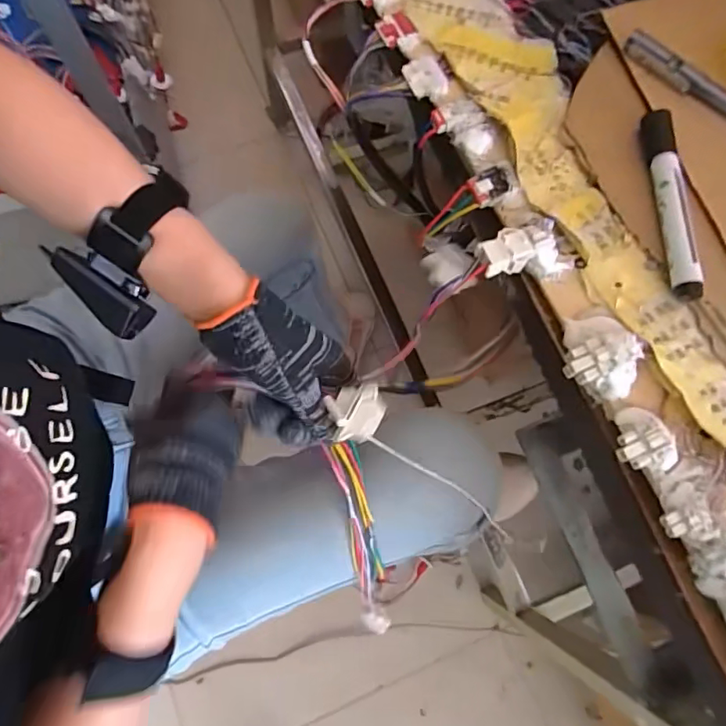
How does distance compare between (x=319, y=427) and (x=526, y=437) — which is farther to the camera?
(x=526, y=437)

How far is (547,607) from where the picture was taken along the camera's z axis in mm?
792

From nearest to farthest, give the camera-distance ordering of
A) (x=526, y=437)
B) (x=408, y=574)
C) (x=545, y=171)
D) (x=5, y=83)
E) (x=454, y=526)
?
(x=5, y=83)
(x=545, y=171)
(x=454, y=526)
(x=526, y=437)
(x=408, y=574)

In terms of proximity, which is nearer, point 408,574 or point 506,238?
point 506,238

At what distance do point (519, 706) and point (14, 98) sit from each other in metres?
1.153

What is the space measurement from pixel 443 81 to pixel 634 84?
0.140 metres

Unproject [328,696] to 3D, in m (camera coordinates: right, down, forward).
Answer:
(-0.063, 0.613, 0.963)

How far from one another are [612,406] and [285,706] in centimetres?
92.6

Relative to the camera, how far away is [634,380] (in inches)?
12.39

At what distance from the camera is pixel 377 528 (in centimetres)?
39.8

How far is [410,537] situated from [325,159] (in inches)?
31.68

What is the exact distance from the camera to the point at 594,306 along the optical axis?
33.3 cm

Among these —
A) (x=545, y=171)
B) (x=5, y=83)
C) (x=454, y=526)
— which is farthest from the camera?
(x=454, y=526)

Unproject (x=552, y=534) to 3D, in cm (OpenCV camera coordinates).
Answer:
(36.0, 32.6, 99.4)

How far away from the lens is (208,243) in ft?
1.083

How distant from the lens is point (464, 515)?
0.415 m

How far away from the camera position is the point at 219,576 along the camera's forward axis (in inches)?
16.98

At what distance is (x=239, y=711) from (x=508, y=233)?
39.25 inches

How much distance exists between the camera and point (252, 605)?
43.3 centimetres

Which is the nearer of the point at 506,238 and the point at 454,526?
the point at 506,238

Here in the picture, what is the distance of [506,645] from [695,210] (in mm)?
907

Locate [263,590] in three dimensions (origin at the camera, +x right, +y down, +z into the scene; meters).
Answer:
(-0.082, 0.186, 0.430)

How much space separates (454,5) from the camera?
0.392 meters
